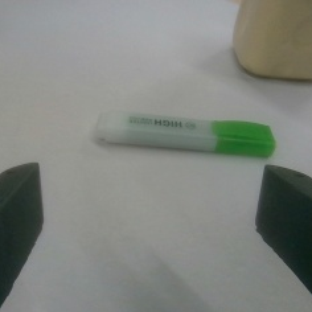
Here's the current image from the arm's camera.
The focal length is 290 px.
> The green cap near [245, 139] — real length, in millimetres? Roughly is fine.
39
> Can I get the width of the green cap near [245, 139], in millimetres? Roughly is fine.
23
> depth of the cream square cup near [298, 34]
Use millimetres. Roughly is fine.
232
